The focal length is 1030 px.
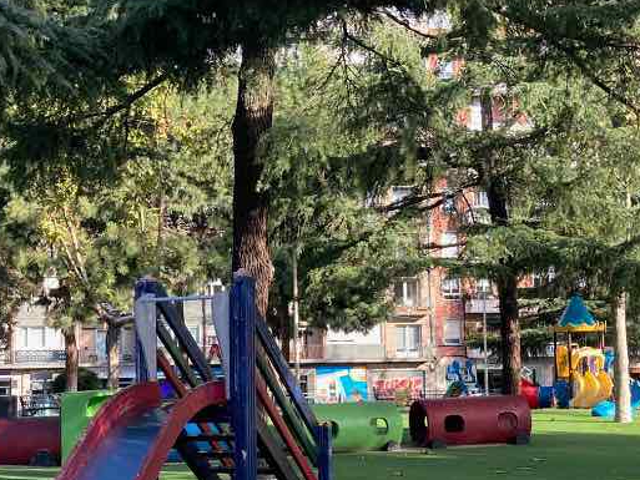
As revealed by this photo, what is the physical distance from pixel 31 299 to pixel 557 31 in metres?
24.8

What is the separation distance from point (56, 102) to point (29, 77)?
1.71 metres

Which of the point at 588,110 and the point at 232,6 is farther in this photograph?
the point at 588,110

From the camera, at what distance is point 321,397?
4241 cm

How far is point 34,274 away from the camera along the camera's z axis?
92.6 feet

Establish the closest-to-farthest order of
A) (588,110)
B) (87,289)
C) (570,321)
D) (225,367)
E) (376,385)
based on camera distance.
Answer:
(225,367), (588,110), (87,289), (570,321), (376,385)

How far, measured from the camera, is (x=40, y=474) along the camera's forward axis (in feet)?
50.9

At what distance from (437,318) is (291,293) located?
3614 centimetres

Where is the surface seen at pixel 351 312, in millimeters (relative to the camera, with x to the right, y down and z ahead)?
(992, 2353, 33395)

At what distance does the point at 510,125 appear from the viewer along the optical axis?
883 inches

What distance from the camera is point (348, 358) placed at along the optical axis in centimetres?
6101

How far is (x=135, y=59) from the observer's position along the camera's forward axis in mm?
11023

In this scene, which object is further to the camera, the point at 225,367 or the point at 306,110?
the point at 306,110

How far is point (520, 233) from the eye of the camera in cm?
2277

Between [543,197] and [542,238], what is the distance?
1478 mm

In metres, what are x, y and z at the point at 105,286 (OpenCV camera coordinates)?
(-5.55, 1.19, 26.21)

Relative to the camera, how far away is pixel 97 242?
26.4 meters

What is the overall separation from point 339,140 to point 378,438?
229 inches

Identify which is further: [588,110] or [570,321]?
[570,321]

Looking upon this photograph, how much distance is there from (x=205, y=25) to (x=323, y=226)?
51.3ft

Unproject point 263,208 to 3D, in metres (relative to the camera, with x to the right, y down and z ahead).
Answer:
(-0.75, -0.41, 13.57)

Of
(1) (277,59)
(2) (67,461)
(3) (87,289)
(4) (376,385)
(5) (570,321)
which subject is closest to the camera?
(2) (67,461)

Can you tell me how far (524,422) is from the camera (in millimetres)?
19859
